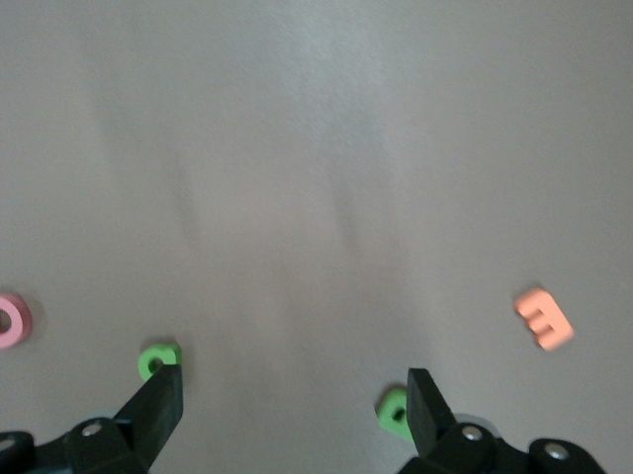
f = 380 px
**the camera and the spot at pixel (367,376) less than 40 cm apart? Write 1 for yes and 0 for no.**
1

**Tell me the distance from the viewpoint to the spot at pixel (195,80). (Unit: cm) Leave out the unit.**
22.5

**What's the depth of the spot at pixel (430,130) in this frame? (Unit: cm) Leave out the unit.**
22.3

